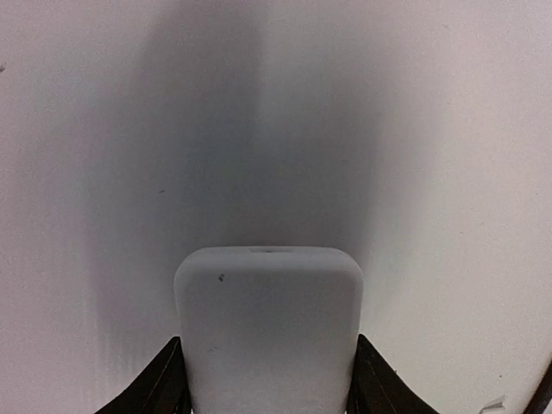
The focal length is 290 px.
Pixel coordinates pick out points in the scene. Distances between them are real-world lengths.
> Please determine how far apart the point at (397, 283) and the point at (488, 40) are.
approx. 5.5 inches
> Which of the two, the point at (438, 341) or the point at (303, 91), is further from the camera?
the point at (438, 341)
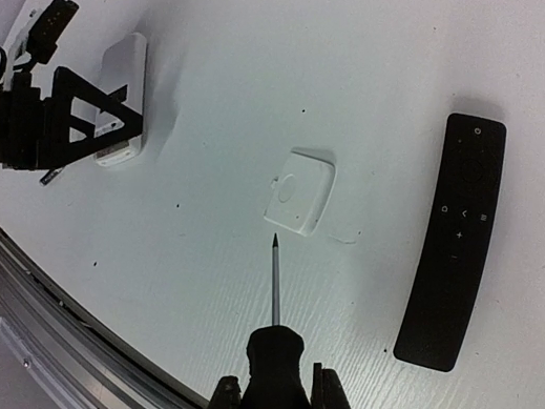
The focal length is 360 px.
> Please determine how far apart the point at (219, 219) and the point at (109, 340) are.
approx. 6.2 inches
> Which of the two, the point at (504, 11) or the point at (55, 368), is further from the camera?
the point at (55, 368)
